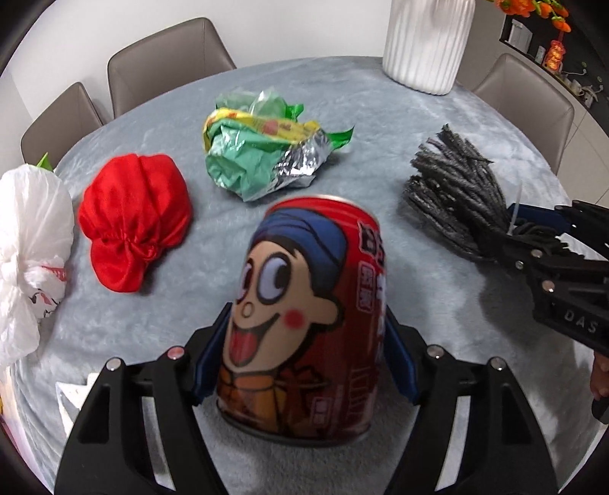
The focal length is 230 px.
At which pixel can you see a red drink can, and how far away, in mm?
(304, 312), 69 mm

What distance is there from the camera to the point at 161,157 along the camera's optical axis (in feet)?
0.419

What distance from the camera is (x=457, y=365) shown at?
0.200 ft

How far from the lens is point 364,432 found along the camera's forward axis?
0.062 meters

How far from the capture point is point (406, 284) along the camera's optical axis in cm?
13.0

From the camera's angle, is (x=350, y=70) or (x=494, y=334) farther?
(x=350, y=70)

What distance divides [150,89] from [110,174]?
73.2 centimetres

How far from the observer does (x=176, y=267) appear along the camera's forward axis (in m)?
0.138

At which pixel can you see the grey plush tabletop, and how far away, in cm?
(380, 126), 20.3 cm

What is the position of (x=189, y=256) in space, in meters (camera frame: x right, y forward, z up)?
(-0.077, 0.142, -0.006)

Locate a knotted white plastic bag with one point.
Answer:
[30,243]

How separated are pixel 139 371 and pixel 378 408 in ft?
0.378

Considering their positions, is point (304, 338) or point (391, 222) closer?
point (304, 338)

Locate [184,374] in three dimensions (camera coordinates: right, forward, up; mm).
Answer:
(-42, 65, -44)

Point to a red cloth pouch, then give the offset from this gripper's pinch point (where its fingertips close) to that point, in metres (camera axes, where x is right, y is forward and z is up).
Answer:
(133, 225), offset (-0.097, -0.025, 0.047)

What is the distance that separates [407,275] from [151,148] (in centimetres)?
28.0

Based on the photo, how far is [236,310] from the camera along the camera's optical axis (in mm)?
79

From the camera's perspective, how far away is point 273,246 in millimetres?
82

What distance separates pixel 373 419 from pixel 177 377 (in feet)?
0.327

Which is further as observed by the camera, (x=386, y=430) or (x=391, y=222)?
(x=391, y=222)

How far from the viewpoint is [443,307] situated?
12.2 cm
